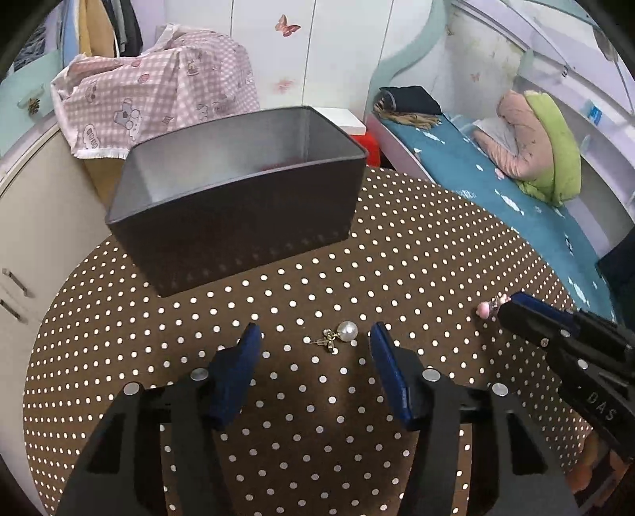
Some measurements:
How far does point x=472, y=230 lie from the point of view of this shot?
20.1 centimetres.
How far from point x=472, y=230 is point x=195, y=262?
23.3 centimetres.
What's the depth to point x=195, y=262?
12.7 centimetres.
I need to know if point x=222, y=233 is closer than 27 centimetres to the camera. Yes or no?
Yes.
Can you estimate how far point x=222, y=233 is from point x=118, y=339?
10.2 centimetres.
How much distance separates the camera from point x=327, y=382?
11.8 centimetres.
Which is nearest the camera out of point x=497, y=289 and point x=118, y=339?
Point x=118, y=339.
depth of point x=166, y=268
11.9 centimetres.
